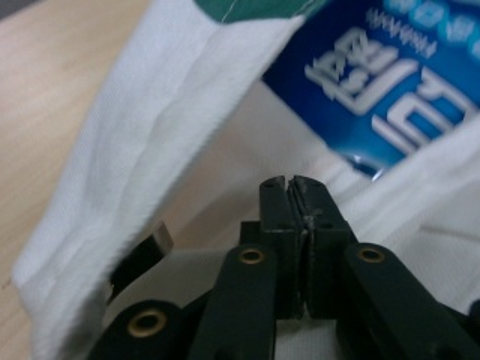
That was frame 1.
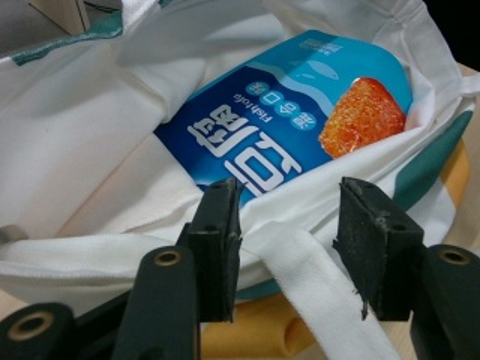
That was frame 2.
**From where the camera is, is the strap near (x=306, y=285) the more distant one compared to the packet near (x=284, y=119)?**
Nope.

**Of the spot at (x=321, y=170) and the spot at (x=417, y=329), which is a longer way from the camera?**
Of the pair the spot at (x=321, y=170) and the spot at (x=417, y=329), the one farther out is the spot at (x=321, y=170).

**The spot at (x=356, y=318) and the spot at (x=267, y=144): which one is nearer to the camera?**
Of the spot at (x=356, y=318) and the spot at (x=267, y=144), the camera is closer to the spot at (x=356, y=318).

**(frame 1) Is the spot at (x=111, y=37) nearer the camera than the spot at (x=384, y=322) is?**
Nope.

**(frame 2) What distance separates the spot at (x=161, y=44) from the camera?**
From the lens, the spot at (x=161, y=44) is about 0.22 m away.

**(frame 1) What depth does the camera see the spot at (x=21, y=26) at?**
The distance between the camera and the spot at (x=21, y=26) comes out to 0.29 m.

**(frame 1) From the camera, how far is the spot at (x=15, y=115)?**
The spot at (x=15, y=115) is at a depth of 0.24 m.

